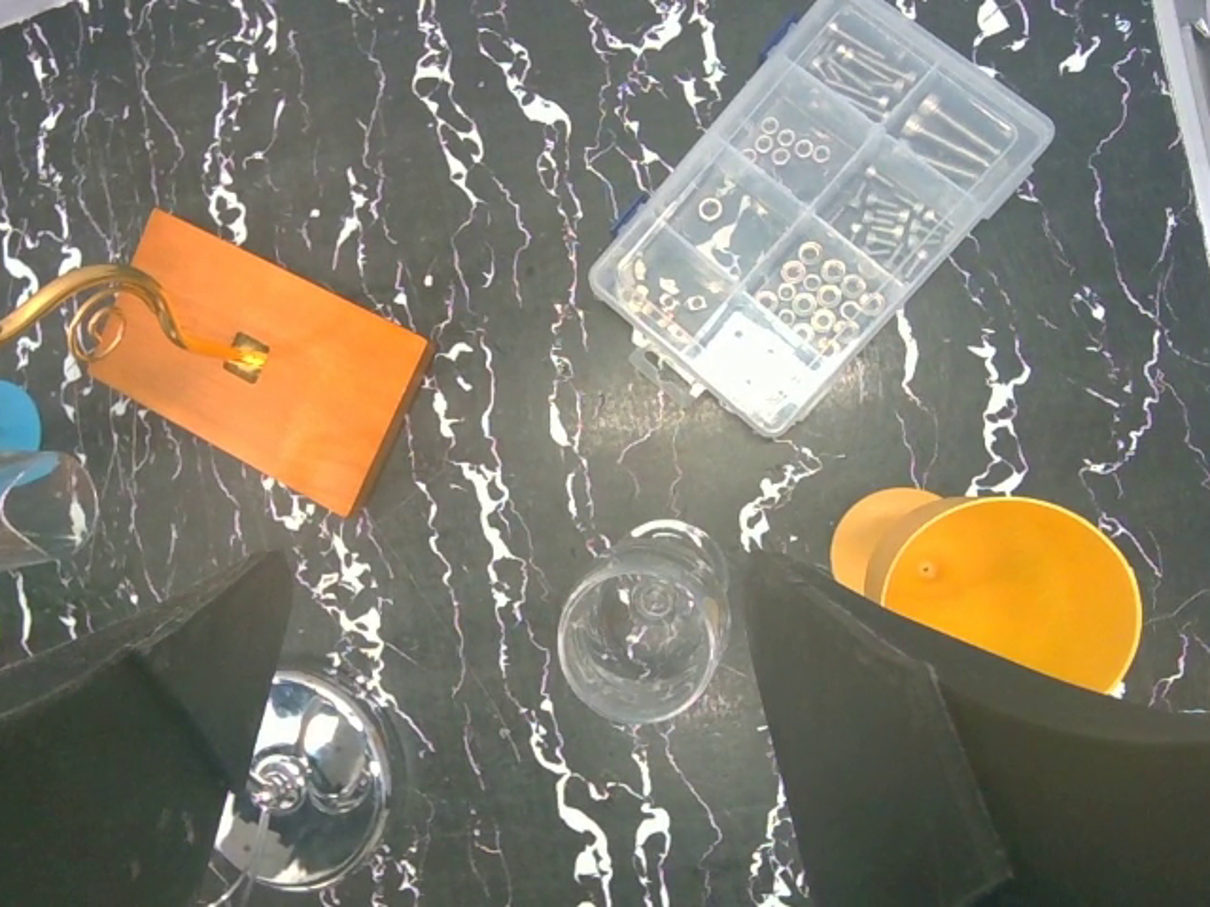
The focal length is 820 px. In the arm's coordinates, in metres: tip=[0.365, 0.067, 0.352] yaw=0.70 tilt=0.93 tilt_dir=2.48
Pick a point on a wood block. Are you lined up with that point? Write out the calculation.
Wood block: at (303, 420)
Where the gripper would land if it went straight down: (670, 509)
Error right in the picture ~ -0.220 m
Error up in the picture ~ 0.055 m
Picture right, in the arm's axes = (cos(yaw), sin(yaw)) = (cos(0.70), sin(0.70)) = (0.765, 0.644)
Picture up, in the arm's axes = (-sin(yaw), cos(yaw)) = (-0.644, 0.765)
Move = error right * picture right + error up * picture up = -0.220 * (0.765, 0.644) + 0.055 * (-0.644, 0.765) = (-0.204, -0.100) m
New position = tip + move = (0.365, 0.067) + (-0.204, -0.100) = (0.161, -0.033) m
Distance to move = sqrt((-0.204)**2 + (-0.100)**2) = 0.227 m
Lined up (within 0.02 m)? 0.227 >= 0.02, so no
